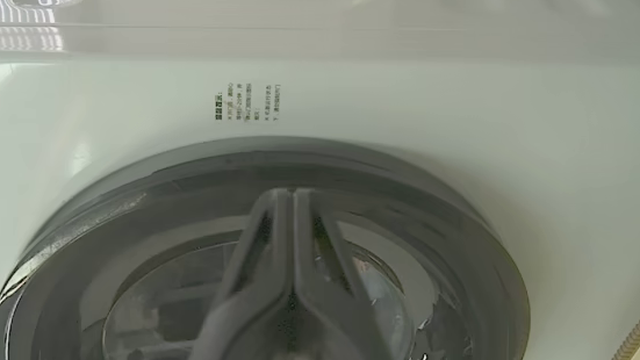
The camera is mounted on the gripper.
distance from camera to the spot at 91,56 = 35 cm.
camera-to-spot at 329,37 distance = 39 cm.
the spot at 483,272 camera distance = 43 cm.
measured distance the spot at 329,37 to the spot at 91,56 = 16 cm.
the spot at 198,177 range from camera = 38 cm.
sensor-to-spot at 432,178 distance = 41 cm.
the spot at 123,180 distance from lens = 38 cm.
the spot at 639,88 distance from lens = 40 cm.
